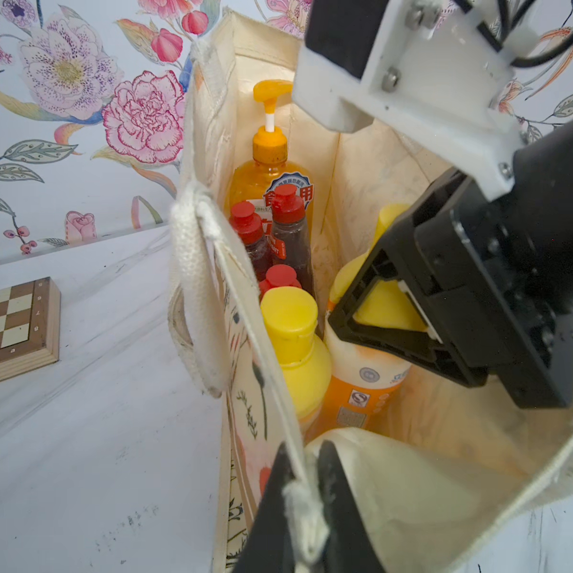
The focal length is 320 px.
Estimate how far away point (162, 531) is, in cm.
28.6
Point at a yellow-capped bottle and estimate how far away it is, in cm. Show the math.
Pixel: (290, 307)
Endpoints: (281, 286), (320, 405)
Span in the image = √((320 − 281)² + (405 − 286)²) = 125 px
Physical span ≈ 6.1 cm
Depth = focal length × physical span / span in the image = 320 × 6.1 / 125 = 15.6 cm
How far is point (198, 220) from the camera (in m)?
0.11
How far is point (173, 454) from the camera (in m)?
0.33
